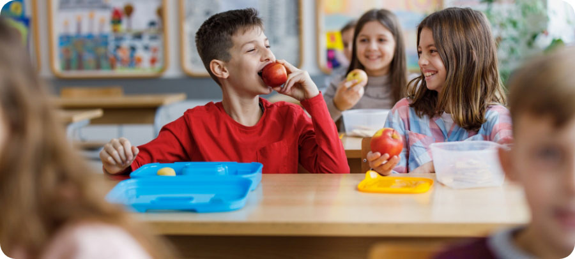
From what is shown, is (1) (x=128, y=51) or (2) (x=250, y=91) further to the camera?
(1) (x=128, y=51)

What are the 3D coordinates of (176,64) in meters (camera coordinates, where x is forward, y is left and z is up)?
(5.35, 1.11, 0.65)

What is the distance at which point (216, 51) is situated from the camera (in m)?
1.93

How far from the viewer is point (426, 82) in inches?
69.9

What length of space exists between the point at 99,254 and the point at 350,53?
3.51 m

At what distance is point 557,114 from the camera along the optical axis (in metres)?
0.65

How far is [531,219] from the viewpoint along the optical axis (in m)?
0.69

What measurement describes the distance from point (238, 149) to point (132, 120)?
294 centimetres

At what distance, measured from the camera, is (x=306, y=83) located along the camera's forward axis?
1.70 m

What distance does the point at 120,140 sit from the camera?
1.50 meters

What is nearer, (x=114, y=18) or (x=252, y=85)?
(x=252, y=85)

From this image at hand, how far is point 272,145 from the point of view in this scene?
1.75 meters

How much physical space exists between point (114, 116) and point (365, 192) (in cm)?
362

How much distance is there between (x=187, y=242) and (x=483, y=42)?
1.15 metres

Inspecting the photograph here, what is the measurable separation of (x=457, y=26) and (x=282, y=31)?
11.5 ft

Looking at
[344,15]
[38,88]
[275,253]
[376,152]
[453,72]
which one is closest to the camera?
[38,88]

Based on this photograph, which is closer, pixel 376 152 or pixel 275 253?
pixel 275 253

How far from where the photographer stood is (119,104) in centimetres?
437

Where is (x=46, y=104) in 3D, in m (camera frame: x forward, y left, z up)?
(0.70, 0.32, 0.03)

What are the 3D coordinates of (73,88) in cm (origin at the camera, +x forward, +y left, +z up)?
(500, 200, 38)

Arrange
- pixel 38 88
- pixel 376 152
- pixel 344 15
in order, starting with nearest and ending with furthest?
1. pixel 38 88
2. pixel 376 152
3. pixel 344 15

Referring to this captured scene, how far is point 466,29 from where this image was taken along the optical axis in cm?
174

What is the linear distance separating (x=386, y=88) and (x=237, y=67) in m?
1.42
